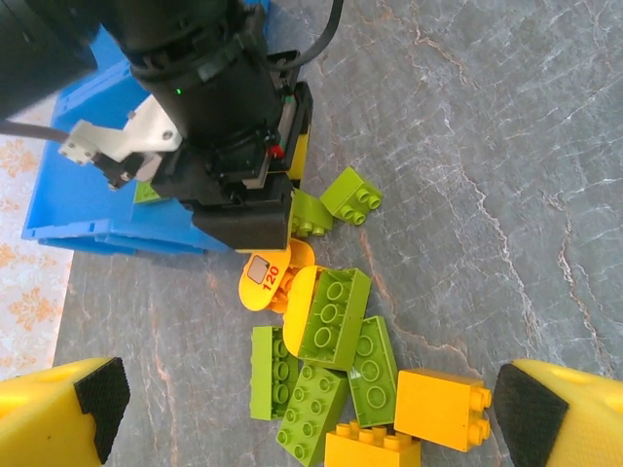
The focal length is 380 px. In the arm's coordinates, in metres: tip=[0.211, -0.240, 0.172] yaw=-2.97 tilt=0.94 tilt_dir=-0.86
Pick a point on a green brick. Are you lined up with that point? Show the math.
Green brick: at (373, 377)
Spot straight below the gripper: (479, 362)
Gap right in the image ≈ -0.064 m
Gap up in the image ≈ -0.008 m
Image right, in the arm's axes = (cos(yaw), sin(yaw)) = (cos(-2.97), sin(-2.97)) = (-0.985, -0.171)
Image up, in the arm's axes = (-sin(yaw), cos(yaw)) = (0.171, -0.985)
Move = gap right × image right + gap up × image up = -0.064 × (-0.985, -0.171) + (-0.008) × (0.171, -0.985) = (0.062, 0.019) m
Target = tip + move = (0.211, -0.240) + (0.062, 0.019) = (0.273, -0.221) m
Length of the move = √(0.062² + 0.019²) = 0.065 m
Lined up (within 0.02 m)? 0.065 ≥ 0.02, so no
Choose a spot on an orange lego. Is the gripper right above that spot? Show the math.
Orange lego: at (440, 406)
Spot straight below the gripper: (479, 362)
Gap right in the image ≈ -0.015 m
Gap up in the image ≈ -0.021 m
Image right, in the arm's axes = (cos(yaw), sin(yaw)) = (cos(-2.97), sin(-2.97)) = (-0.985, -0.171)
Image up, in the arm's axes = (-sin(yaw), cos(yaw)) = (0.171, -0.985)
Move = gap right × image right + gap up × image up = -0.015 × (-0.985, -0.171) + (-0.021) × (0.171, -0.985) = (0.011, 0.023) m
Target = tip + move = (0.211, -0.240) + (0.011, 0.023) = (0.222, -0.217) m
Length of the move = √(0.011² + 0.023²) = 0.025 m
Lined up (within 0.02 m)? 0.025 ≥ 0.02, so no
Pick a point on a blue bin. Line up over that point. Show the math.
Blue bin: at (76, 213)
Spot straight below the gripper: (479, 362)
Gap right in the image ≈ -0.407 m
Gap up in the image ≈ 0.167 m
Image right, in the arm's axes = (cos(yaw), sin(yaw)) = (cos(-2.97), sin(-2.97)) = (-0.985, -0.171)
Image up, in the arm's axes = (-sin(yaw), cos(yaw)) = (0.171, -0.985)
Move = gap right × image right + gap up × image up = -0.407 × (-0.985, -0.171) + 0.167 × (0.171, -0.985) = (0.429, -0.095) m
Target = tip + move = (0.211, -0.240) + (0.429, -0.095) = (0.640, -0.335) m
Length of the move = √(0.429² + (-0.095)²) = 0.439 m
Lined up before the move (within 0.02 m)? 0.439 ≥ 0.02, so no
